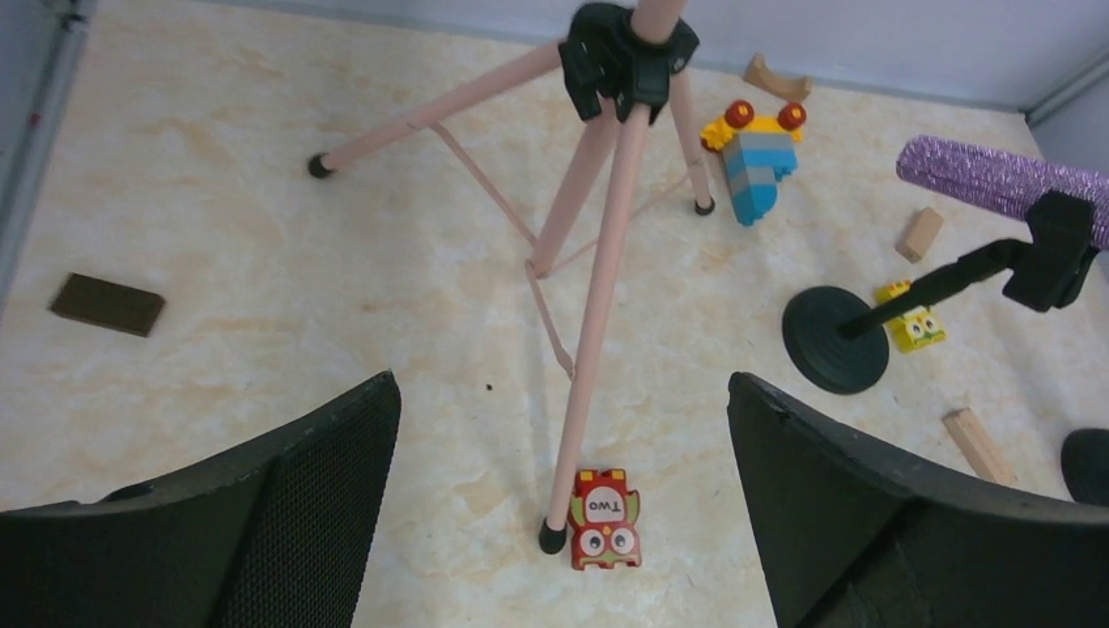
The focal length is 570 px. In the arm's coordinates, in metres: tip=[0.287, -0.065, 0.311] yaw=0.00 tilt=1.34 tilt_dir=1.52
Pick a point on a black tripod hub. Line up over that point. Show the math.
Black tripod hub: at (617, 66)
Where the gripper would land: (465, 517)
Error right in the picture ~ 0.030 m
Error up in the picture ~ 0.160 m
Picture right, in the arm's axes = (cos(yaw), sin(yaw)) = (cos(0.00), sin(0.00)) = (1.000, 0.000)
Picture up, in the arm's axes = (-sin(yaw), cos(yaw)) = (0.000, 1.000)
Move = error right * picture right + error up * picture up = 0.030 * (1.000, 0.000) + 0.160 * (0.000, 1.000) = (0.030, 0.160) m
Goal = tip + move = (0.287, -0.065) + (0.030, 0.160) = (0.317, 0.095) m
Length of the move = sqrt(0.030**2 + 0.160**2) = 0.163 m
Already lined up (within 0.02 m)? 0.163 >= 0.02, so no
